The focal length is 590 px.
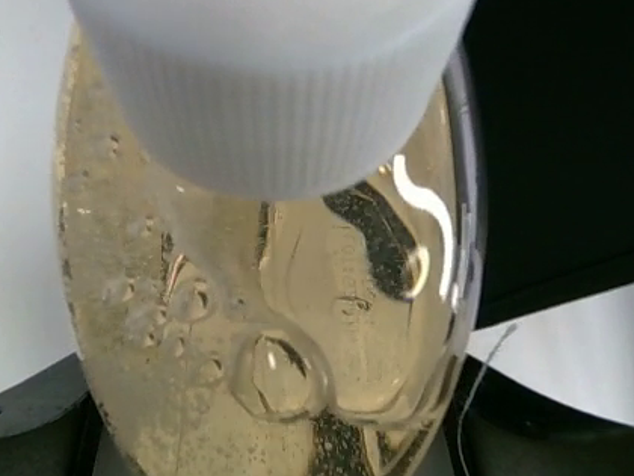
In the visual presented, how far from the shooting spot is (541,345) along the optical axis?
50.3cm

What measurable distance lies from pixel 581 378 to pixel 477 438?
50.4 cm

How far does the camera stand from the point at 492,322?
0.346 meters

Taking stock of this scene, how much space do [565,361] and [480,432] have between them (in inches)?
19.38

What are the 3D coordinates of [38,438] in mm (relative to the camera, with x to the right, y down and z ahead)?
(-29, 21, 59)

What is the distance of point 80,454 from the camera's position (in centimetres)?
6.8

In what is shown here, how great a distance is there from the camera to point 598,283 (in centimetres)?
29.9

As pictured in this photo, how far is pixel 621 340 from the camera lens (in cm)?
56.8

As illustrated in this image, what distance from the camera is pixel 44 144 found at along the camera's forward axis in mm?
330

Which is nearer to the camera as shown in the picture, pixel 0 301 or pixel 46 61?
pixel 0 301

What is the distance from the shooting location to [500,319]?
0.342m

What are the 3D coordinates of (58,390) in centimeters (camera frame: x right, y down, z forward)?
(-3.7, 2.2, 8.2)

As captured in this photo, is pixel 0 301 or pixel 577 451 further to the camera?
pixel 0 301

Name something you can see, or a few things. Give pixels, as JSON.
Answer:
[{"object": "clear amber bottle", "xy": [266, 316]}]

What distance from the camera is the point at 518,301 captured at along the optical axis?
0.326m

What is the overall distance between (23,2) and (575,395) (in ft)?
1.675
